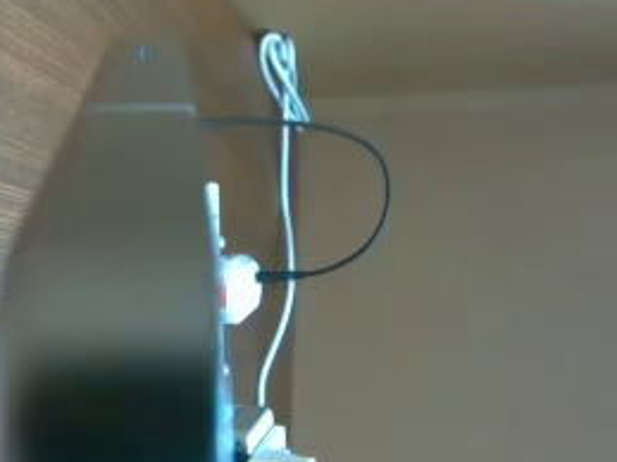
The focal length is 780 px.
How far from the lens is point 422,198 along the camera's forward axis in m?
0.987

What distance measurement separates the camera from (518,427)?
0.939m

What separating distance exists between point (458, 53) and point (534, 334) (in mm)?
332

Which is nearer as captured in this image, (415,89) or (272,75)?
(272,75)

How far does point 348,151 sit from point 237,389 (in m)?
0.385

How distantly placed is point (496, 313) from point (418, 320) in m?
0.089

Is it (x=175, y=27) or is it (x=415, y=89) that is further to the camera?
(x=415, y=89)

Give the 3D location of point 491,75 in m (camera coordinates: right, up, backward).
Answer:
(0.202, 0.178, -0.931)

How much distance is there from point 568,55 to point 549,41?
0.049 meters

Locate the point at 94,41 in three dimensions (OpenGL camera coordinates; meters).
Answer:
(-0.129, 0.114, -0.450)

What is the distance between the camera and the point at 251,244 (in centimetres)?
79.2

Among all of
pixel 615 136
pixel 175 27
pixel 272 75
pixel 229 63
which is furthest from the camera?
pixel 615 136

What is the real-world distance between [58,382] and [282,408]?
903 mm

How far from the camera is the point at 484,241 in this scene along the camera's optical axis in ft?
3.172

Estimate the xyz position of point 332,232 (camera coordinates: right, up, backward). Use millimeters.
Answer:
(26, -1, -1005)

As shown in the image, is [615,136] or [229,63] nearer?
[229,63]

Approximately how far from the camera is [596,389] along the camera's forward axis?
36.47 inches

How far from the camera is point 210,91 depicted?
67.0cm

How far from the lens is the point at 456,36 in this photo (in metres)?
0.830

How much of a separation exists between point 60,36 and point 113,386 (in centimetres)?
40.0

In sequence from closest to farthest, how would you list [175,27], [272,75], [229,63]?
[175,27], [229,63], [272,75]

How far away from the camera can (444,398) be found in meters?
0.960

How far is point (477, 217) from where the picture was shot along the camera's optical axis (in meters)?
0.970
